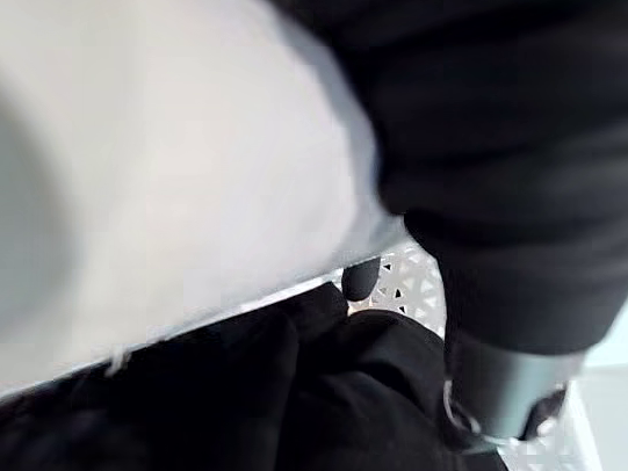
**Question:** Work out how far point 541,426 is from the camera's viewpoint.
**Answer:** 7.4 cm

**Question:** How far away does point 271,288 sit from the point where this was shot?
**Answer:** 7.2 cm

**Question:** camera to point 491,129 distance pls
**Answer:** 4.9 cm

**Question:** distance point 331,190 and point 271,288
**Answer:** 2.4 cm

**Question:** Please report the distance between the lens and point 450,393.
**Answer:** 8.0 cm

**Question:** How far away from the viewer does point 281,244 sit?
**Answer:** 6.3 cm

